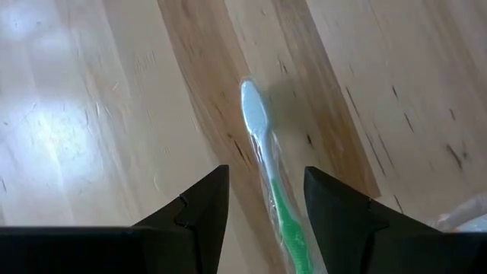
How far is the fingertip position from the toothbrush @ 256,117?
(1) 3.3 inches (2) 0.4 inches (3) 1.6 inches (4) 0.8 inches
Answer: (3) 1.6 inches
